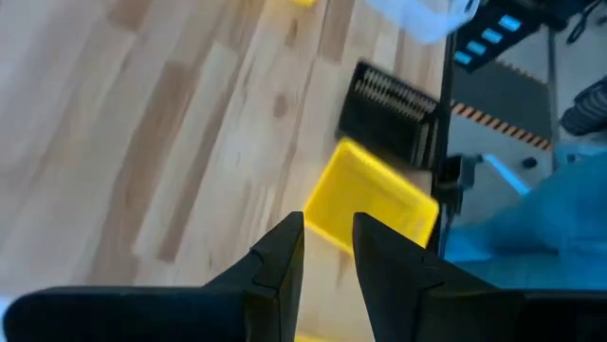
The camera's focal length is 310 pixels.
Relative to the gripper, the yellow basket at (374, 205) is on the right.
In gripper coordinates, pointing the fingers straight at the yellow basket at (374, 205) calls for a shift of 0.084 metres to the right and 0.132 metres down.
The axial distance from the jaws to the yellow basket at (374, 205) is 0.291 metres.
